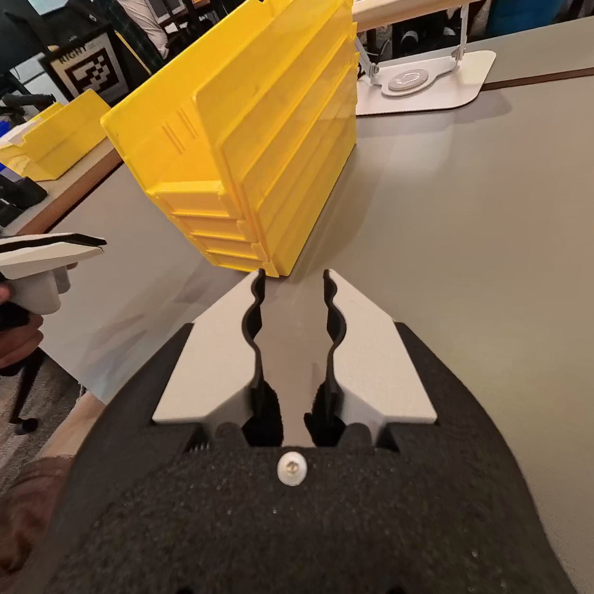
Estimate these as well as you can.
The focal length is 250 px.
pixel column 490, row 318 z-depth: 19.8 centimeters
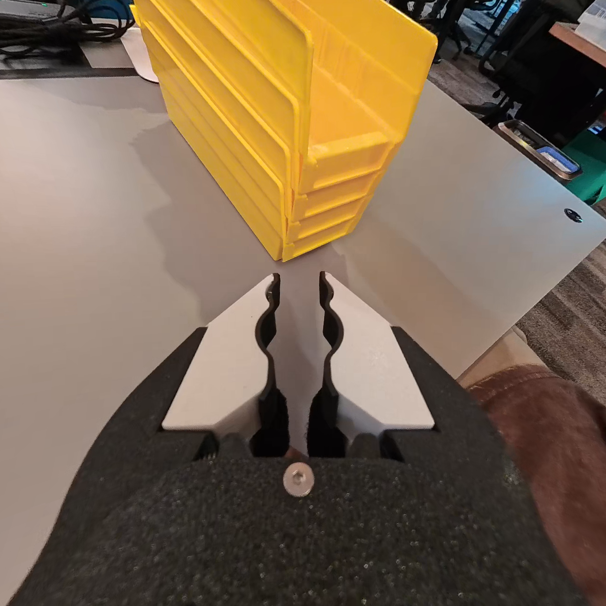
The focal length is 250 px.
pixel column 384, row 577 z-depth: 3.9 centimeters
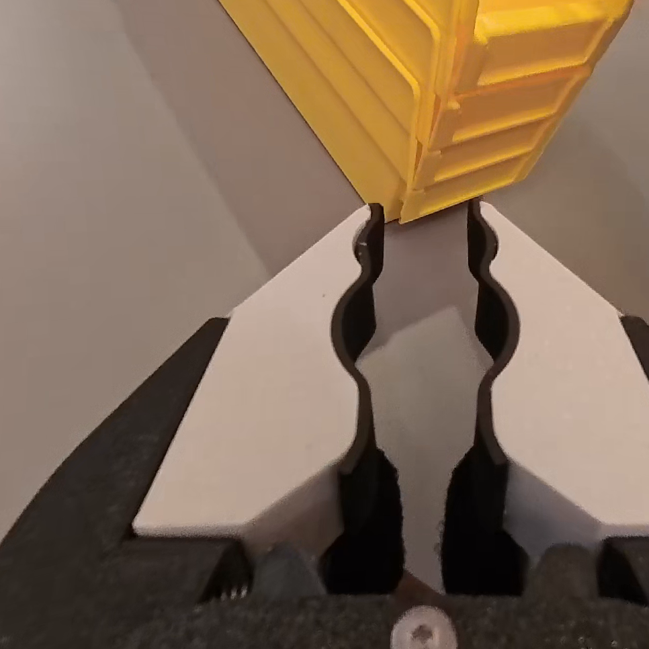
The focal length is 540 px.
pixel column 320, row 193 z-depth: 30.6 centimeters
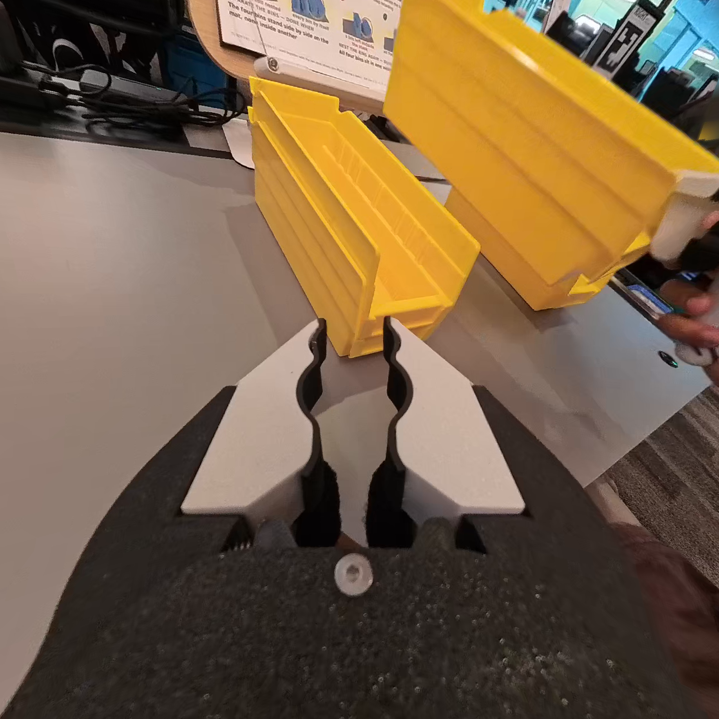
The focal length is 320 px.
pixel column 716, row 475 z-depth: 139.6 centimeters
